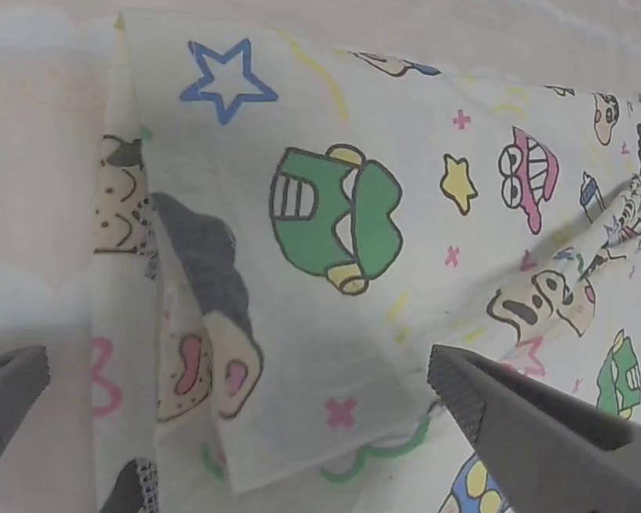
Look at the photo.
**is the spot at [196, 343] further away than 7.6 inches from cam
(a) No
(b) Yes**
(a) No

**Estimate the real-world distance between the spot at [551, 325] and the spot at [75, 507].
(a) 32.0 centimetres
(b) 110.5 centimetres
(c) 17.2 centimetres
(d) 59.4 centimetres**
(c) 17.2 centimetres

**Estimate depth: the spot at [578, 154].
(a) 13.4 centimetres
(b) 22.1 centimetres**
(b) 22.1 centimetres

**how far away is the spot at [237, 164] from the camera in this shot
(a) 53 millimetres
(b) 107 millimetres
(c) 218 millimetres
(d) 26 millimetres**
(b) 107 millimetres

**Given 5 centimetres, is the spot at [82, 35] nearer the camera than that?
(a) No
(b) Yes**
(a) No

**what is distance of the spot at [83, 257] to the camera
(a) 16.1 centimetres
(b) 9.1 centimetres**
(b) 9.1 centimetres

